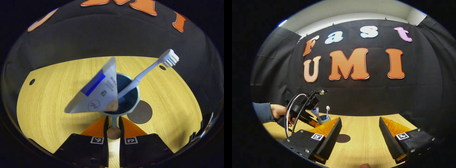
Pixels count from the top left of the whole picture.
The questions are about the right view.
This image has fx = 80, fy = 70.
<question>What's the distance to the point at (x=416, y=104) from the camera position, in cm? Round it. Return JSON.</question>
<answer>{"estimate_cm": 37}</answer>
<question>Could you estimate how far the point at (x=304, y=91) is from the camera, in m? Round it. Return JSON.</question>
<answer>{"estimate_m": 0.81}</answer>
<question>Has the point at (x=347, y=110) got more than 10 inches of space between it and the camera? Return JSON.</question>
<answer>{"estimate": true}</answer>
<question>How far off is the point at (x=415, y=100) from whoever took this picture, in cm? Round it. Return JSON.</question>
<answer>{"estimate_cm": 38}</answer>
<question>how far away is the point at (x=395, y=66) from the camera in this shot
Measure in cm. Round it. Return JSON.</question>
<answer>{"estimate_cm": 45}</answer>
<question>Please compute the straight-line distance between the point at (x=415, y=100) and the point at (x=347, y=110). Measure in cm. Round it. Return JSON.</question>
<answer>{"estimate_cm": 60}</answer>
